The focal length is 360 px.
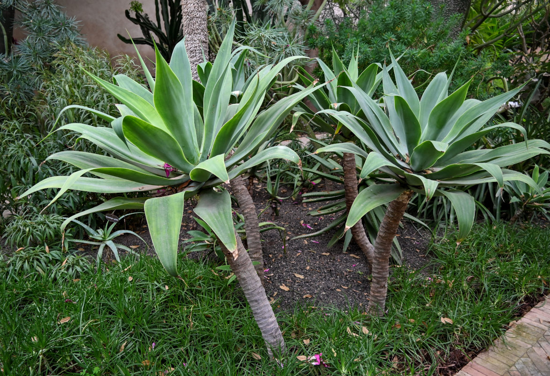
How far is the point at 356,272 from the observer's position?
2.57 metres

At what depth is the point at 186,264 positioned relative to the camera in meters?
2.48

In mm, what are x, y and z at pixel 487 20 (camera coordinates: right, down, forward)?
(4162, -3270, 7102)

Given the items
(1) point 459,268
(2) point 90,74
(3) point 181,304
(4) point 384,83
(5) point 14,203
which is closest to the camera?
(2) point 90,74

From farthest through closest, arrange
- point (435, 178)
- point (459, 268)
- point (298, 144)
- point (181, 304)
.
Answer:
point (298, 144)
point (459, 268)
point (181, 304)
point (435, 178)

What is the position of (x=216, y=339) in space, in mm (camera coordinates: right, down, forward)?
(-313, 805, 1927)

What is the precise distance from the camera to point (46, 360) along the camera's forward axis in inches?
69.3

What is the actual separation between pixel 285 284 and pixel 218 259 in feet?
1.79

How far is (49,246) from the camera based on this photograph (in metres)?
2.92

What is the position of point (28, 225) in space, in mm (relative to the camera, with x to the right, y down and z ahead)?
(-1939, 298, 2854)

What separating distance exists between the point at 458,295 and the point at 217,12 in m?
4.20

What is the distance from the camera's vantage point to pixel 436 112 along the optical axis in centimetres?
153

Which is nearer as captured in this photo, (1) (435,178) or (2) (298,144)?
(1) (435,178)

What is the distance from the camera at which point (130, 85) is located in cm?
154

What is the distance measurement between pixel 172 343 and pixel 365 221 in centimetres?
164

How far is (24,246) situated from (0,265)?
319mm

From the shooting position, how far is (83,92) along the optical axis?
3.49 metres

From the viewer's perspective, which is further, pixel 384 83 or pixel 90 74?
pixel 384 83

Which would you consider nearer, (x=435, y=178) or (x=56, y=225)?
(x=435, y=178)

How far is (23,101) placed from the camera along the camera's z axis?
4703 millimetres

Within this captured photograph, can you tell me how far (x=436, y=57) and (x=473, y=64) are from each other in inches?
15.9

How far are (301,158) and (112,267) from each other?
2504 millimetres

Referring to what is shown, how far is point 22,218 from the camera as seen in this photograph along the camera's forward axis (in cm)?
297
